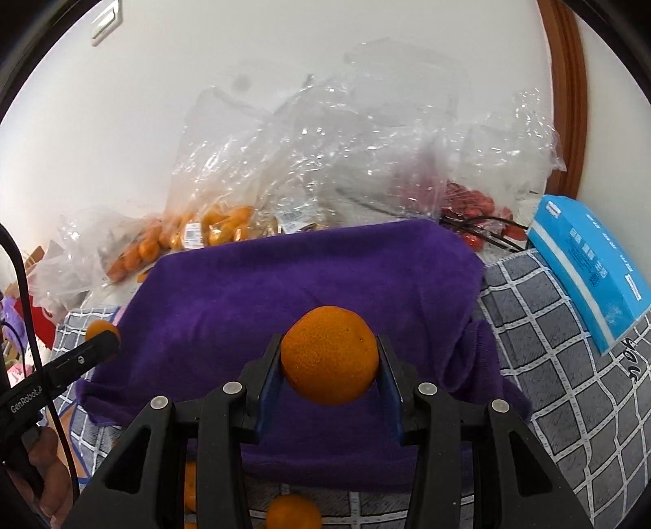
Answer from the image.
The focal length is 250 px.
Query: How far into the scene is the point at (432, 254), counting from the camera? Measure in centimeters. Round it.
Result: Around 20 cm.
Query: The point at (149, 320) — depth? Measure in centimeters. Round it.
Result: The point at (149, 320) sits about 23 cm away.
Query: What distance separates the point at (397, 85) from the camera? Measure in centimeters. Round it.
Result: 15 cm, roughly.
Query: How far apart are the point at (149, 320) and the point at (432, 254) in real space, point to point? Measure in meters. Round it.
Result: Around 0.30 m, point to point.
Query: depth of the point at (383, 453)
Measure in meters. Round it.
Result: I'd estimate 0.12 m.
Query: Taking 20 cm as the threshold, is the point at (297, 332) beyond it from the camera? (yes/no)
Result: no
